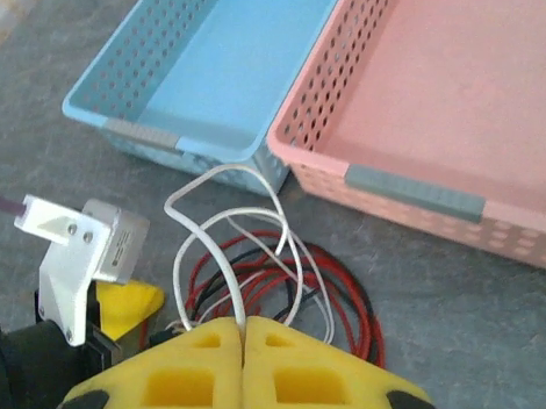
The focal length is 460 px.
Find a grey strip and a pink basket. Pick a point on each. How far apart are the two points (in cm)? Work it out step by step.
Grey strip: at (459, 205), depth ≈ 25.0 cm
Pink basket: at (446, 112), depth ≈ 37.6 cm
Difference in the image plane ≈ 8.3 cm
Depth difference = 37.6 - 25.0 = 12.6 cm
Total distance = √(difference in the image plane² + depth difference²) = √(8.3² + 12.6²) = 15.1 cm
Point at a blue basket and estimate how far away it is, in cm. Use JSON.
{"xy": [188, 83], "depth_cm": 49.6}
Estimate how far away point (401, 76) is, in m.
0.410
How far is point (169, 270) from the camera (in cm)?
38.5
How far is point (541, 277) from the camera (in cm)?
29.3
